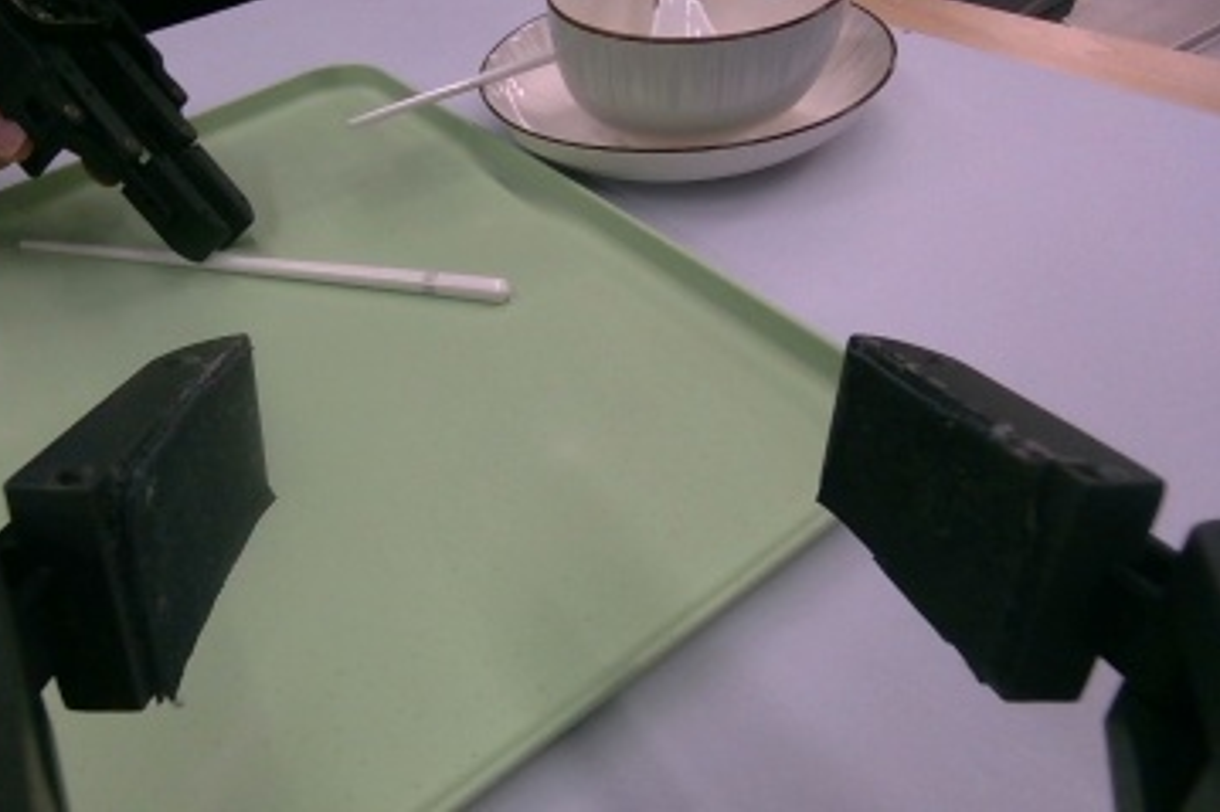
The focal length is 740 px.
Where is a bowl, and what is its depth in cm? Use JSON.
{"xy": [705, 76], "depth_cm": 26.0}
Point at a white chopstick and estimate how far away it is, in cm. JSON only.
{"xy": [440, 283], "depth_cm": 27.8}
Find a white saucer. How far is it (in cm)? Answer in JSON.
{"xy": [559, 117], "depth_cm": 33.8}
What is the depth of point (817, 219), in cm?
28.7
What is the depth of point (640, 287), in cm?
26.7
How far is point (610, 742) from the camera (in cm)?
16.5
